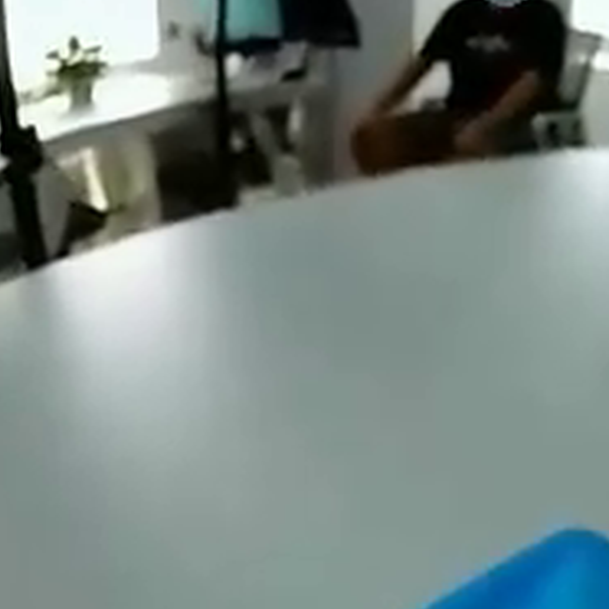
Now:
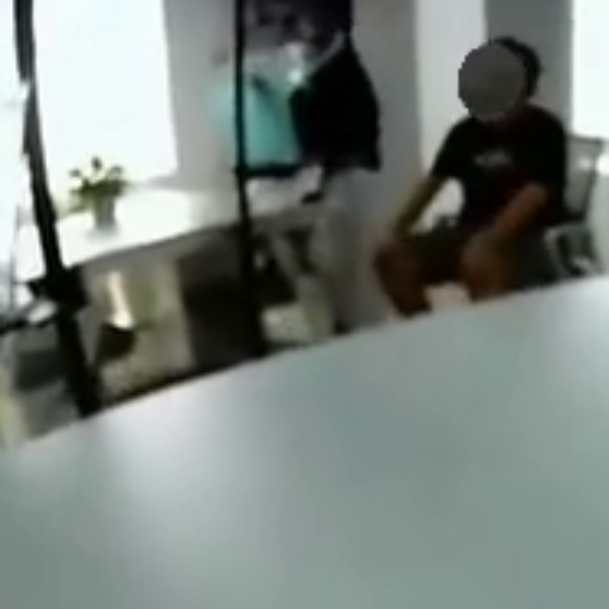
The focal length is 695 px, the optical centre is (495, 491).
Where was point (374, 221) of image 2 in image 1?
[357, 98]
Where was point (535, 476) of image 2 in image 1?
[508, 326]
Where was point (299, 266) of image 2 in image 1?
[278, 146]
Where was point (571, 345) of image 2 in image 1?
[557, 207]
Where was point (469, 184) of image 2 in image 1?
[459, 69]
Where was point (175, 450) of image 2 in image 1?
[120, 298]
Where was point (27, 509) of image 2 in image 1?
out of view
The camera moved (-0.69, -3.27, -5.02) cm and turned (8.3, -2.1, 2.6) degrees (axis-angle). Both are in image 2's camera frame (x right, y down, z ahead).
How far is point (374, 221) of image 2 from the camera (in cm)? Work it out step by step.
In image 1: (357, 98)
Lens distortion: too large to triangulate
Depth ≈ 212.5 cm
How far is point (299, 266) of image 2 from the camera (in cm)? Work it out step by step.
In image 1: (278, 146)
Lens distortion: too large to triangulate
Depth ≈ 208.1 cm
